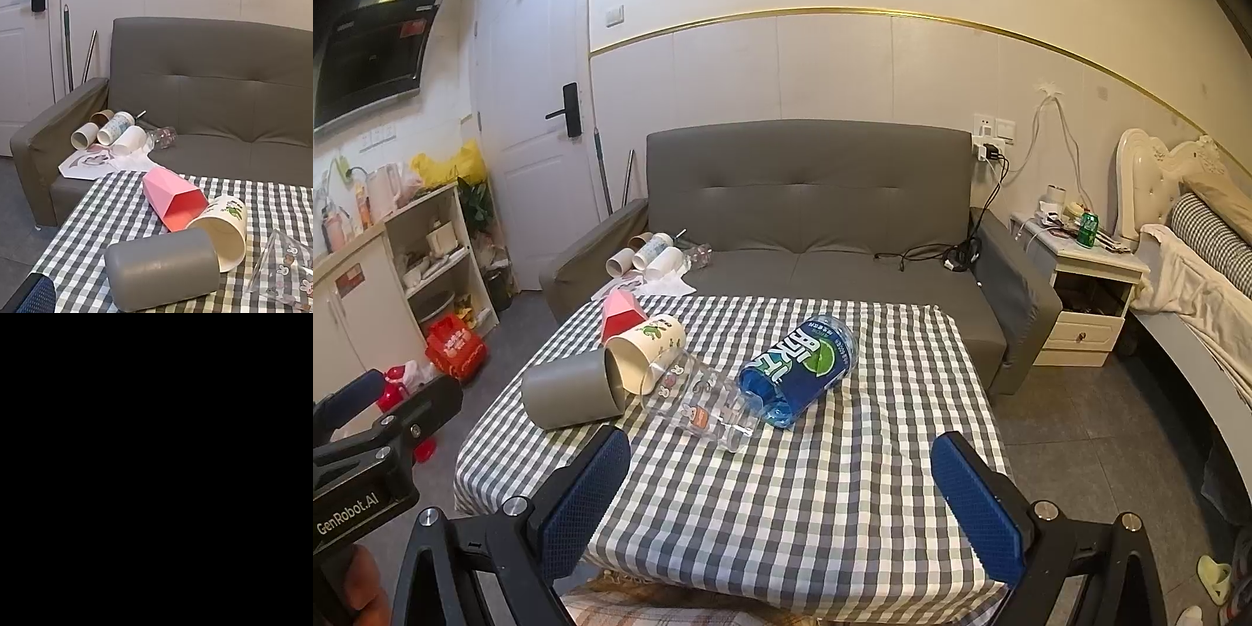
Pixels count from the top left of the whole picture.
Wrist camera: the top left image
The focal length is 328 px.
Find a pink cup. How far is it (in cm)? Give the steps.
Position in the image: (173, 197)
Endpoints: (154, 210), (188, 181)
Size in pixels = √((188 − 154)² + (210 − 181)²) = 45 px
Real size ≈ 5.7 cm
Depth = focal length × real size ÷ size in pixels = 328 × 5.7 ÷ 45 = 41.5 cm
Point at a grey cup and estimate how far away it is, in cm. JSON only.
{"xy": [163, 270], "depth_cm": 29.3}
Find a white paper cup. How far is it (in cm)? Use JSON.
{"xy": [222, 233], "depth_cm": 35.0}
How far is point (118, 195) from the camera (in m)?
0.502
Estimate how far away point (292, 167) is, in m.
1.048
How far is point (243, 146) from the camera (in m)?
1.167
